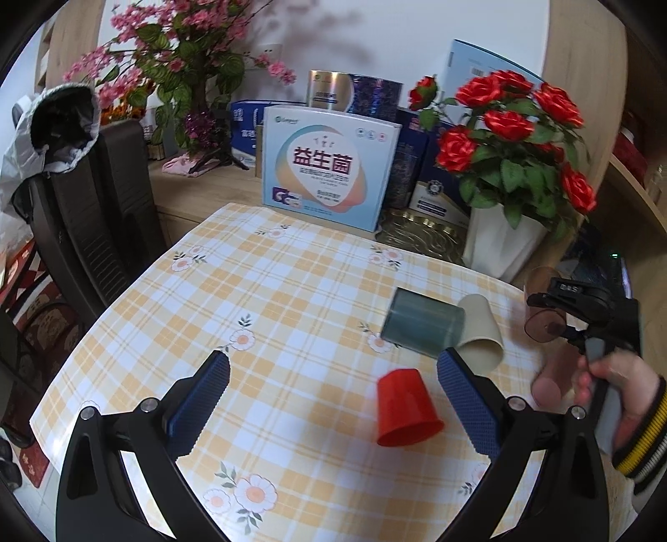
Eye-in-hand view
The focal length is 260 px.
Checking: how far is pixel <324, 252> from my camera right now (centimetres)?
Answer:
43.6 centimetres
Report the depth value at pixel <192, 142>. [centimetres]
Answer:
69.7 centimetres
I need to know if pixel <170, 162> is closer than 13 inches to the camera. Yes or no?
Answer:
no
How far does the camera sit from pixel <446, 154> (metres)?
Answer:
0.340 metres
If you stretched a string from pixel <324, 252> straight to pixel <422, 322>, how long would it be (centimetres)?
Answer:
21.8 centimetres
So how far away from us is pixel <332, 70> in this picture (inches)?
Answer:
22.6 inches
